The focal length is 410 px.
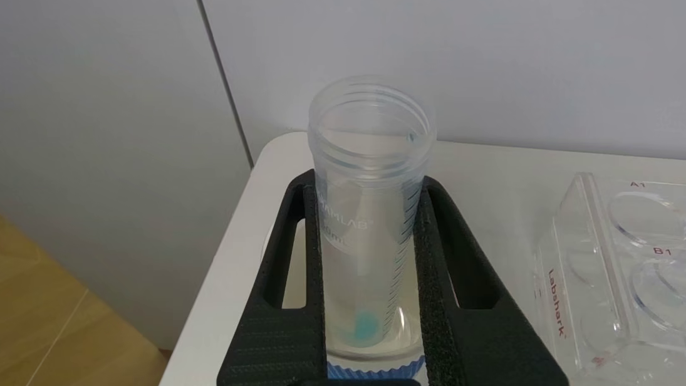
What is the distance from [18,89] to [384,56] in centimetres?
35.6

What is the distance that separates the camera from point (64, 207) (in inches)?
22.31

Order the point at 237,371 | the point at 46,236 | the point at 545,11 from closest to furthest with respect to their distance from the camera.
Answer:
the point at 237,371, the point at 545,11, the point at 46,236

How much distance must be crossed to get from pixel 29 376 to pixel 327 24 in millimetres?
1264

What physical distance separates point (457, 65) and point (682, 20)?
12.2 centimetres

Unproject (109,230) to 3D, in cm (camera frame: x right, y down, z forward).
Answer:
(-35.1, 5.7, 59.2)

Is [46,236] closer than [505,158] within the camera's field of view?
No

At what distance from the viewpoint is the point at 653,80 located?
0.26m

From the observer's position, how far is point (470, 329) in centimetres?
7.5

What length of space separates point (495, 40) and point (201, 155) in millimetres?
285

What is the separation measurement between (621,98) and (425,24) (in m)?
0.14

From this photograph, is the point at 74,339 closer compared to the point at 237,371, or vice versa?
the point at 237,371

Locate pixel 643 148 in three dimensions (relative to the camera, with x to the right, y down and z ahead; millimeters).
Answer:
(217, -32, 298)

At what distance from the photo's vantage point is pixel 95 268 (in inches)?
28.65

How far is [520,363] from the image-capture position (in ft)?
0.23

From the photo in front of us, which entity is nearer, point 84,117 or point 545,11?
point 545,11

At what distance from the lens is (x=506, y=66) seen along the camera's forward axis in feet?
0.89

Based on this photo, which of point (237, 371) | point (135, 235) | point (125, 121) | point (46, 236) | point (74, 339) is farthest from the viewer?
point (74, 339)

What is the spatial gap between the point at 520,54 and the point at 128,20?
274 millimetres

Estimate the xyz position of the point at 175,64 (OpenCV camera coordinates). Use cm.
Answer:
(-13.2, -10.1, 31.5)

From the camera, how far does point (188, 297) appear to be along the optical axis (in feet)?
2.40

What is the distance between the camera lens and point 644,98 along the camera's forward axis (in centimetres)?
27.3

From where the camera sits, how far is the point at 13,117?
0.41 m
